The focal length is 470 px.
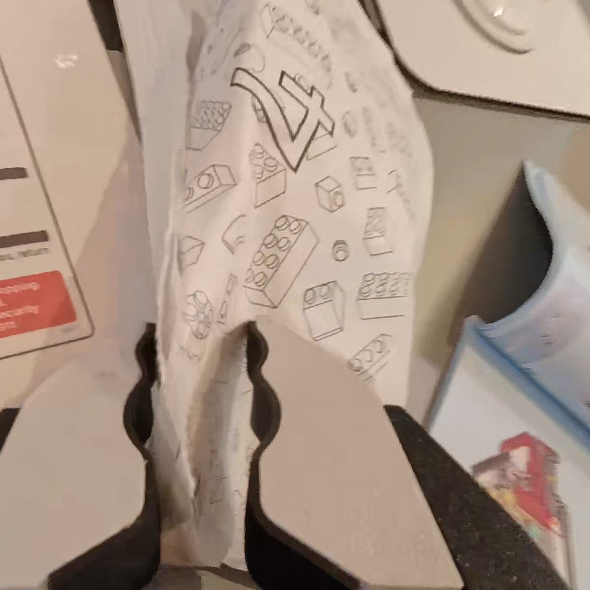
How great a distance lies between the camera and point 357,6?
0.216 m

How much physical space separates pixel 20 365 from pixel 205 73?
110mm

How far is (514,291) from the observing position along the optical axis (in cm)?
29.3

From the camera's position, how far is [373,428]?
0.296ft

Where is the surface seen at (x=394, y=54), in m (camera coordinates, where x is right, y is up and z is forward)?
(0.054, 0.138, 0.321)

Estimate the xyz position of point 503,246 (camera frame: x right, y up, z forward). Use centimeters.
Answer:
(11.4, 2.4, 30.4)

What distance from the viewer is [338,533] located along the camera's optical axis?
0.221 feet

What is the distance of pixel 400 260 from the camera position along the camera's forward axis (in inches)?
7.20

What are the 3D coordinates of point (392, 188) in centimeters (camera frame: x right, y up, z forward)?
(3.3, 3.6, 18.8)

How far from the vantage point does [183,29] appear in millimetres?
194

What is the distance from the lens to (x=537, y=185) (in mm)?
320

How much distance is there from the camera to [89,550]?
58 millimetres

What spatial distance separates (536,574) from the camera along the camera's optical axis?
0.219ft
